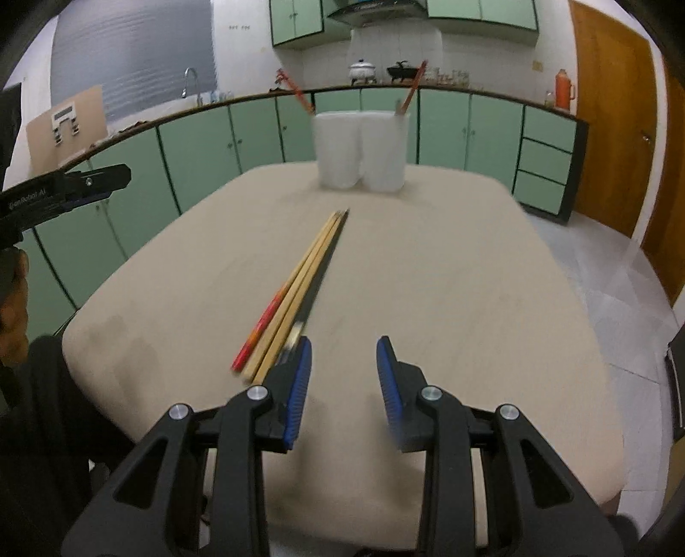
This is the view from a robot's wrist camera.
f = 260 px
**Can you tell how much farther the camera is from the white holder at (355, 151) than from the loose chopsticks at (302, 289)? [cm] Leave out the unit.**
16.4

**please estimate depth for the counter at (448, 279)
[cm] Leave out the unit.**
22.2

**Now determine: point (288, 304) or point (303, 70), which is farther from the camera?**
point (303, 70)

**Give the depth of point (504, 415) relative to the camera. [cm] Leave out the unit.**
6.2

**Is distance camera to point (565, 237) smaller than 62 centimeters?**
No.

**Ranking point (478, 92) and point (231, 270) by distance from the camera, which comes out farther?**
point (478, 92)

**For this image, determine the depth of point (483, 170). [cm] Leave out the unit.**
151.7

